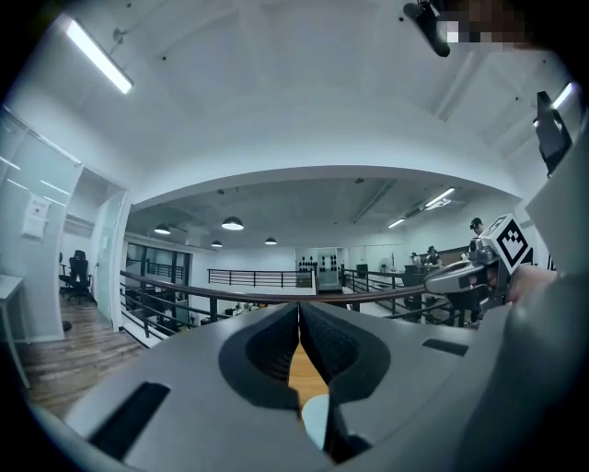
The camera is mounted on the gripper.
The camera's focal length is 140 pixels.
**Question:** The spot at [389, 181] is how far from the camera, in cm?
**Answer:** 311.4 cm.

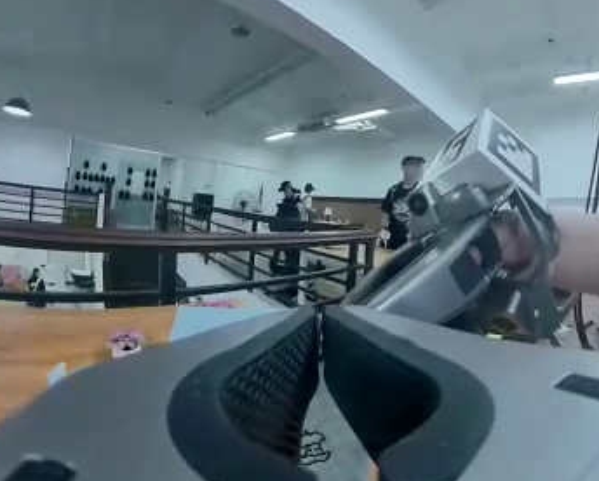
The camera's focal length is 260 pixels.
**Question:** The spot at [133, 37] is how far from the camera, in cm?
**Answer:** 279.4 cm.

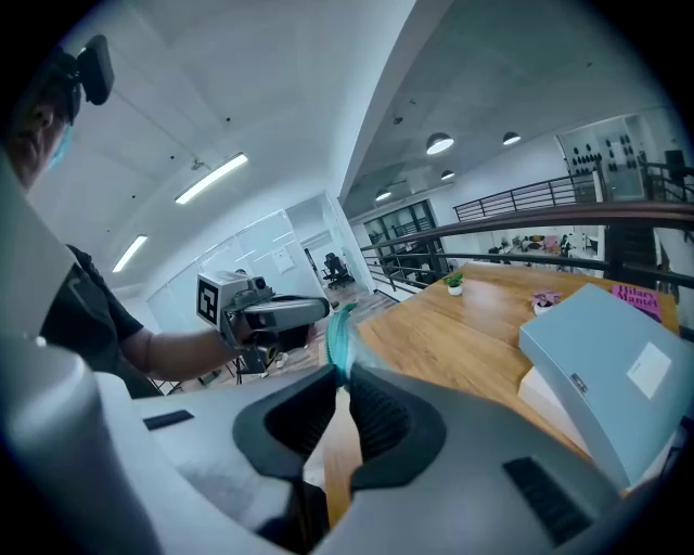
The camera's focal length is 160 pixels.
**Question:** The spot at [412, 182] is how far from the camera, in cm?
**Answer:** 480.8 cm.

